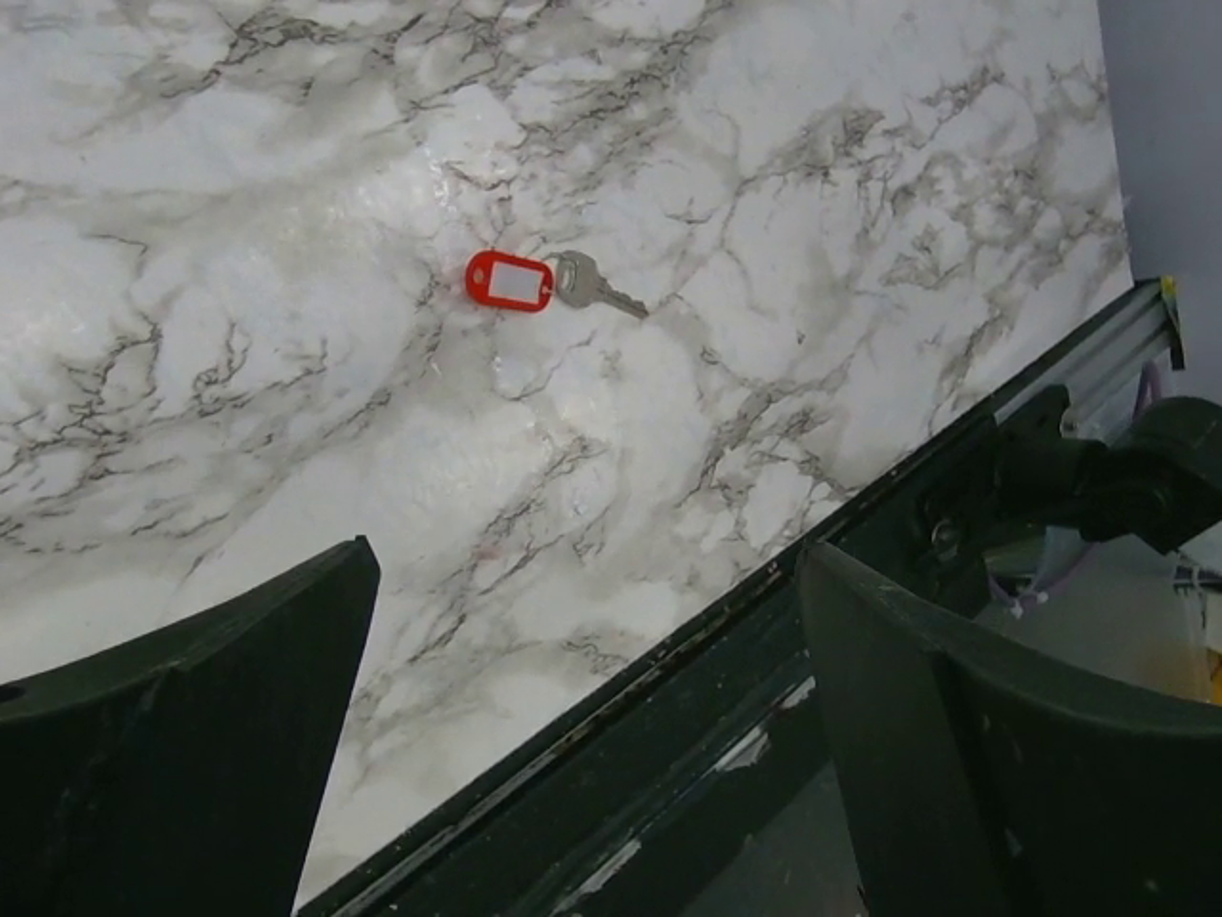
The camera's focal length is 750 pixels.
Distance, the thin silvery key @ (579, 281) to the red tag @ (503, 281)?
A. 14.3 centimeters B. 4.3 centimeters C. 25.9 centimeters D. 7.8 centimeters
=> B
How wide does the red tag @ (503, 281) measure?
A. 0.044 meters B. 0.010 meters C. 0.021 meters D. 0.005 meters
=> C
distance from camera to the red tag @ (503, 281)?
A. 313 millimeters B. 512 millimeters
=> A
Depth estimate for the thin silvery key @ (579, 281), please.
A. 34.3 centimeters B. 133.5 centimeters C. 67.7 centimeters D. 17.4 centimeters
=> A
